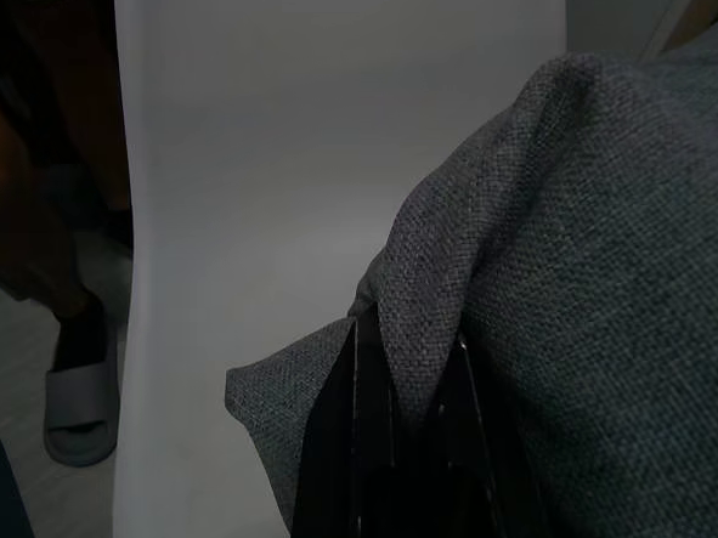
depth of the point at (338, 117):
0.470 m
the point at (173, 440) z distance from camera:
0.420 m
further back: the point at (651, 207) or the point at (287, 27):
the point at (287, 27)
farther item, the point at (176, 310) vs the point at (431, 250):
the point at (176, 310)
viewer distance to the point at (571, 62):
0.077 m
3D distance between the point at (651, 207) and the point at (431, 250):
0.033 m
